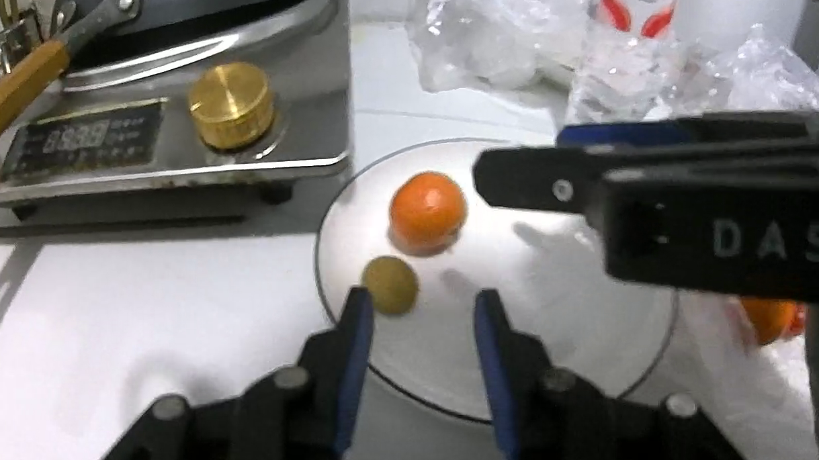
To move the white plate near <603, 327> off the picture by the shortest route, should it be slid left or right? right
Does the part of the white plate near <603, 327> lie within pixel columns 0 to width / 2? no
